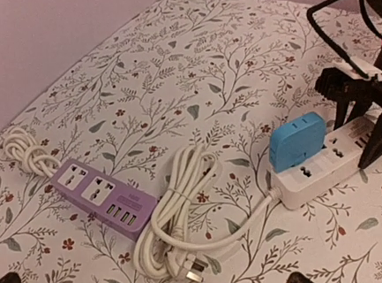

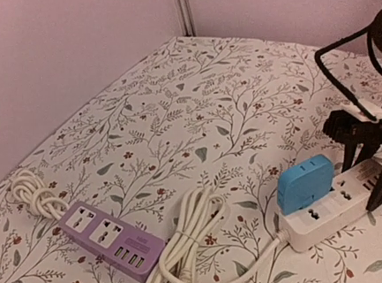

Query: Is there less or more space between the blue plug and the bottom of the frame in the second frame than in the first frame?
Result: less
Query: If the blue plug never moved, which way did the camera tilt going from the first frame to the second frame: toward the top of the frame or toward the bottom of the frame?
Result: toward the top of the frame
